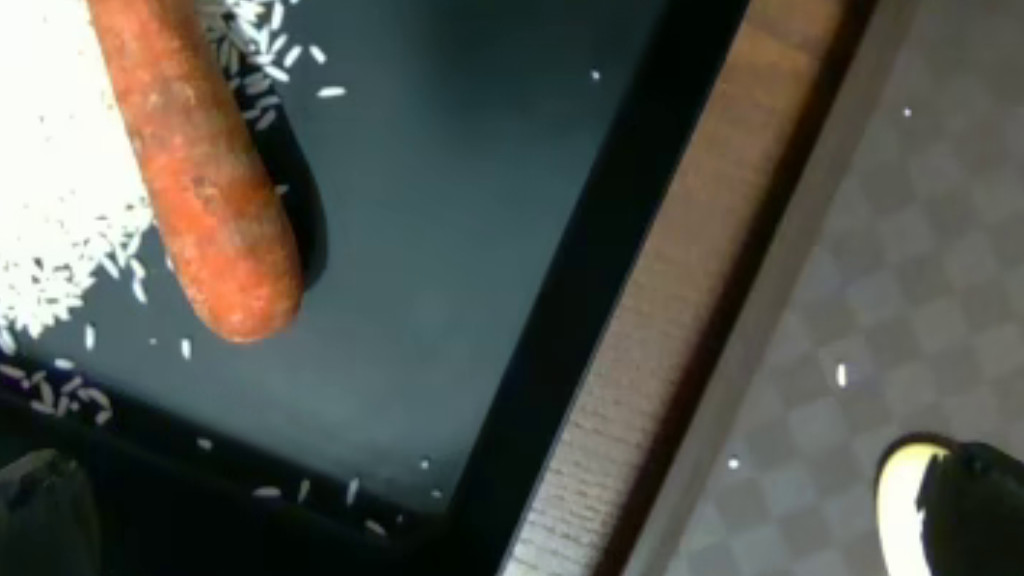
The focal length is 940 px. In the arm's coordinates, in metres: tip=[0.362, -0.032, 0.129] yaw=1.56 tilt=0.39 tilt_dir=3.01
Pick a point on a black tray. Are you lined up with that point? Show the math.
Black tray: pixel (490, 151)
Where the gripper would land: (471, 269)
Error right in the image: about 0.005 m
Error up in the image: about 0.029 m
Image right, in the arm's axes = (cos(yaw), sin(yaw)) = (cos(1.56), sin(1.56)) = (0.011, 1.000)
Image up, in the arm's axes = (-sin(yaw), cos(yaw)) = (-1.000, 0.011)
Move = error right * image right + error up * image up = 0.005 * (0.011, 1.000) + 0.029 * (-1.000, 0.011) = (-0.029, 0.005) m
Target = tip + move = (0.362, -0.032) + (-0.029, 0.005) = (0.333, -0.027) m
Distance to move = sqrt((-0.029)^2 + 0.005^2) = 0.029 m
Lined up (within 0.02 m)? 0.029 >= 0.02, so no
